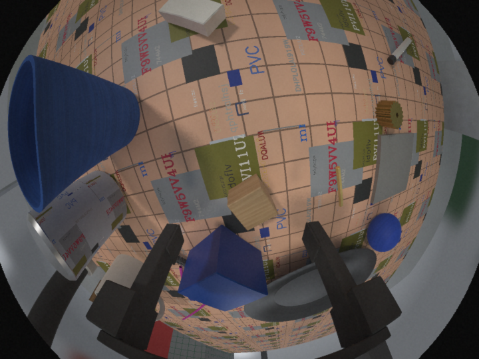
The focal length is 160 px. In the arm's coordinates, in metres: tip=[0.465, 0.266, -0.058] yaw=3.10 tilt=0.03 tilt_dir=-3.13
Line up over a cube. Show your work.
Cube: pixel (251, 203)
Where the gripper would land: (241, 215)
Gap right in the picture ≈ 0.009 m
Gap up in the picture ≈ 0.011 m
Picture right, in the arm's axes = (cos(yaw), sin(yaw)) = (cos(3.10), sin(3.10)) = (-0.999, 0.042)
Picture up, in the arm's axes = (-sin(yaw), cos(yaw)) = (-0.042, -0.999)
Move = gap right · picture right + gap up · picture up = 0.009 · (-0.999, 0.042) + 0.011 · (-0.042, -0.999) = (-0.009, -0.011) m
Target = tip + move = (0.465, 0.266) + (-0.009, -0.011) = (0.456, 0.255) m
Distance to move = √((-0.009)² + (-0.011)²) = 0.014 m
Already lined up (within 0.02 m)? 0.014 < 0.02, so yes
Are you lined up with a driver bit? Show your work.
Driver bit: pixel (339, 185)
Where the gripper would land: (241, 215)
Gap right in the picture ≈ 0.106 m
Gap up in the picture ≈ 0.010 m
Picture right, in the arm's axes = (cos(yaw), sin(yaw)) = (cos(3.10), sin(3.10)) = (-0.999, 0.042)
Picture up, in the arm's axes = (-sin(yaw), cos(yaw)) = (-0.042, -0.999)
Move = gap right · picture right + gap up · picture up = 0.106 · (-0.999, 0.042) + 0.010 · (-0.042, -0.999) = (-0.106, -0.006) m
Target = tip + move = (0.465, 0.266) + (-0.106, -0.006) = (0.359, 0.260) m
Distance to move = √((-0.106)² + (-0.006)²) = 0.106 m
Lined up (within 0.02 m)? 0.106 ≥ 0.02, so no
